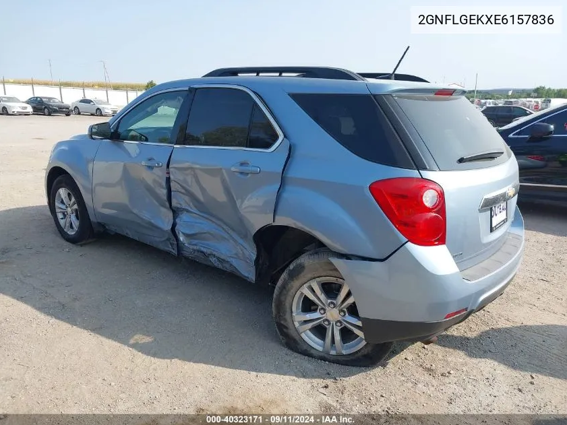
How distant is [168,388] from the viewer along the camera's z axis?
2773 mm

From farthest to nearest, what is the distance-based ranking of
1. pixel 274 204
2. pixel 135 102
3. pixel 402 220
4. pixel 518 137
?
pixel 518 137 > pixel 135 102 > pixel 274 204 > pixel 402 220

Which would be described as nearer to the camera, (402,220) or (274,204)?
(402,220)

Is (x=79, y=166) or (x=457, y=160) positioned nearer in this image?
(x=457, y=160)

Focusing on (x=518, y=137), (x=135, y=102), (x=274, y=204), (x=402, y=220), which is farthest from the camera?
(x=518, y=137)

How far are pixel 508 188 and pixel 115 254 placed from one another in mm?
3812

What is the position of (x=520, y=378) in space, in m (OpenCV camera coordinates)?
(1.51, 1.06, 2.91)

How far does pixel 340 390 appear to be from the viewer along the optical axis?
2.79m

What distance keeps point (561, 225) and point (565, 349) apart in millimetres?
3641

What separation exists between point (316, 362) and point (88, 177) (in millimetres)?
3077

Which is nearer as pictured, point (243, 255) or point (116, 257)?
point (243, 255)

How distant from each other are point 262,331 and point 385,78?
2.21 meters

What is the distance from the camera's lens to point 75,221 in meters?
5.07

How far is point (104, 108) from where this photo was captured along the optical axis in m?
33.8

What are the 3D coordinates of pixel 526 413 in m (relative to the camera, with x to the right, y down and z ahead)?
(1.39, 1.15, 2.61)

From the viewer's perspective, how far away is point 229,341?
3285 millimetres

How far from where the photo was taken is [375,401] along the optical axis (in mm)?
2699

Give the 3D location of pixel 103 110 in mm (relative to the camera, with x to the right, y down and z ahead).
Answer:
(-13332, -7591, 33812)

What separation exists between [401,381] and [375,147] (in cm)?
148

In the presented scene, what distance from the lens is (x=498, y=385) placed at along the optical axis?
2.85 metres

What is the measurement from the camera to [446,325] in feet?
8.74

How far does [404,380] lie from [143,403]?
5.25ft

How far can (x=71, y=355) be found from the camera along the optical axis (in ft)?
10.1
